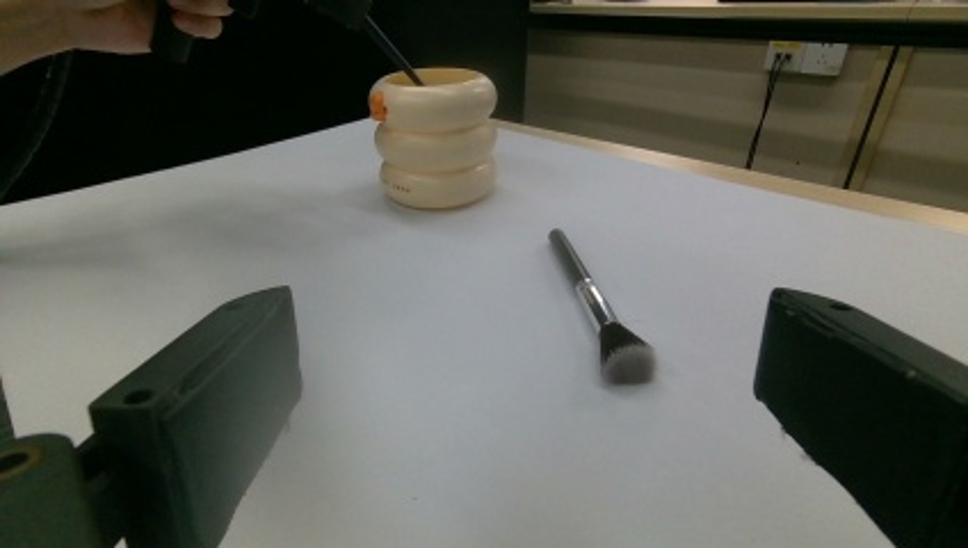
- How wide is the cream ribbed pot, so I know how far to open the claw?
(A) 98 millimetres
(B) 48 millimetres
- (A) 98 millimetres
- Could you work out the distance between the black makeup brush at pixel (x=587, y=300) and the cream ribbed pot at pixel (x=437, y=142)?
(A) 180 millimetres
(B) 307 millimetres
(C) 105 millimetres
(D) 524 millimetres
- (A) 180 millimetres
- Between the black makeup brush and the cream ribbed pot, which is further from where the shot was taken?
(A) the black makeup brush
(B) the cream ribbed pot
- (B) the cream ribbed pot
